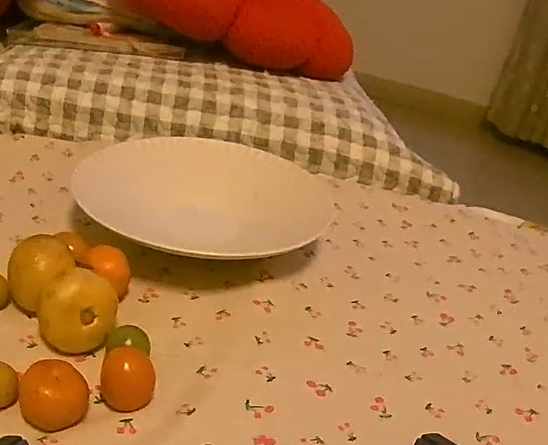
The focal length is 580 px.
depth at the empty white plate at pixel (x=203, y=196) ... 52 centimeters
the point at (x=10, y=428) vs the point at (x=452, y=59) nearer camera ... The point at (x=10, y=428)
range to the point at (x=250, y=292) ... 42 centimeters
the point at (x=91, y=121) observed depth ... 60 centimeters
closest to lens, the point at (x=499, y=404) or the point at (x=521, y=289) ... The point at (x=499, y=404)
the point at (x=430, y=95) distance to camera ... 252 centimeters
